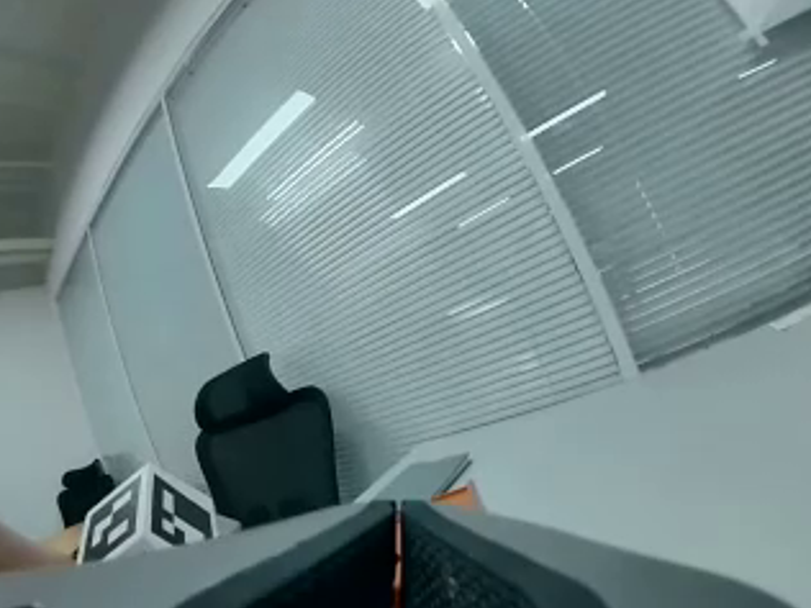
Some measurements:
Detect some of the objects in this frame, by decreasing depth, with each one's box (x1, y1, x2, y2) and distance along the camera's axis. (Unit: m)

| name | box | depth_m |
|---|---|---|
| black office chair | [56, 459, 118, 528] | 2.275 |
| black office chair | [195, 354, 339, 526] | 1.053 |

